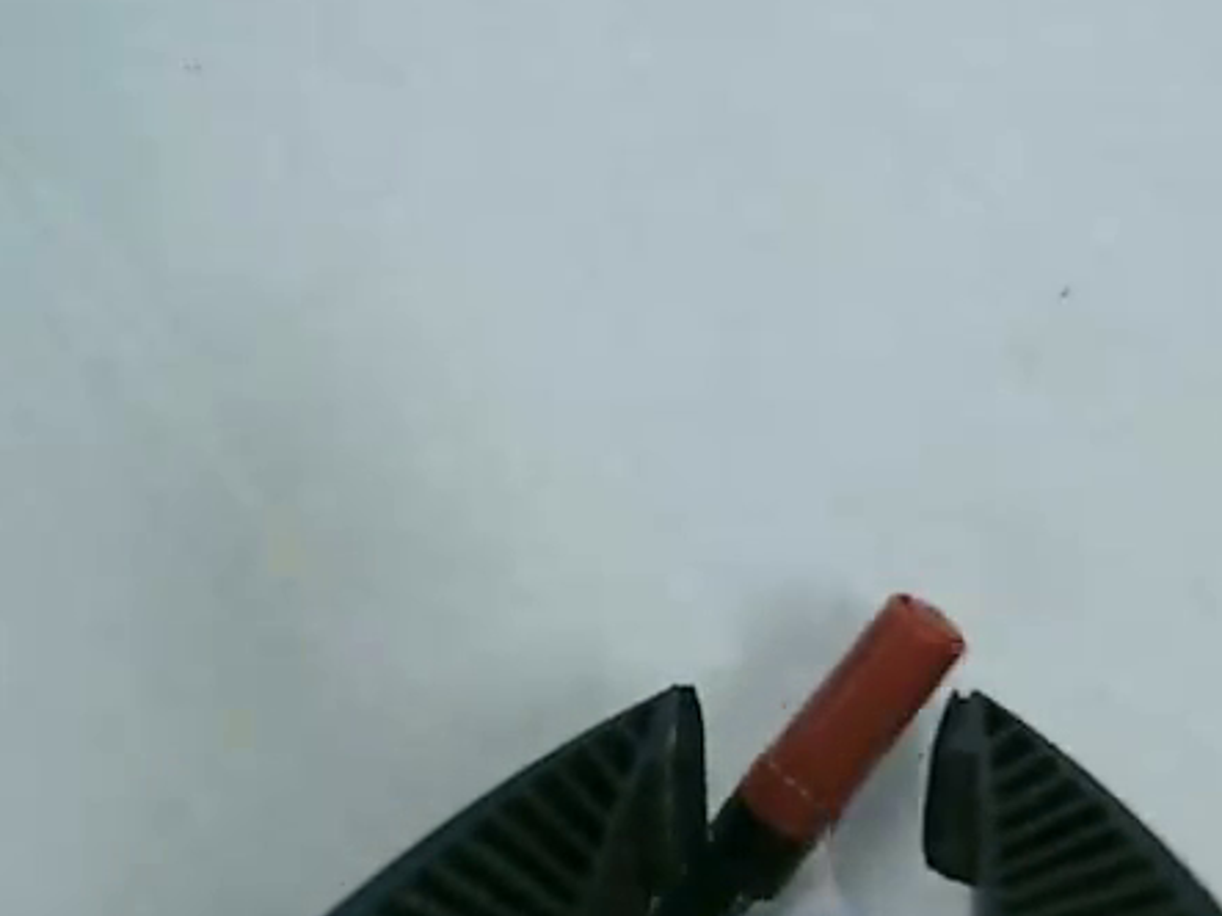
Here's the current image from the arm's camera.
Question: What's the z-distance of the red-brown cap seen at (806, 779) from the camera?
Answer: The red-brown cap seen at (806, 779) sits about 5 in away.

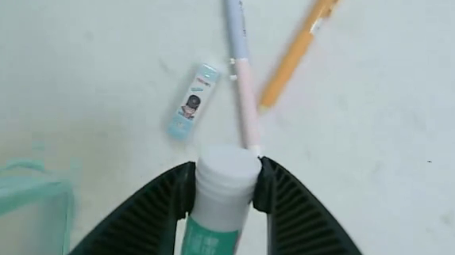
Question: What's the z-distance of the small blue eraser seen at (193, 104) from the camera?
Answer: The small blue eraser seen at (193, 104) sits about 11 in away.

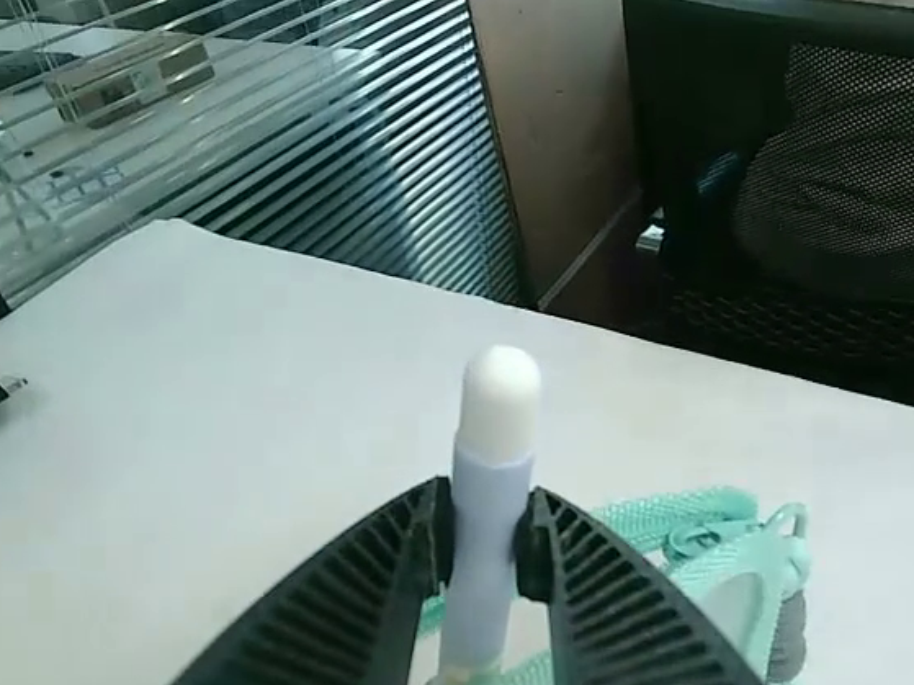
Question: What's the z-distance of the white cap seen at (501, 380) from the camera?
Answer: The white cap seen at (501, 380) sits about 5 in away.

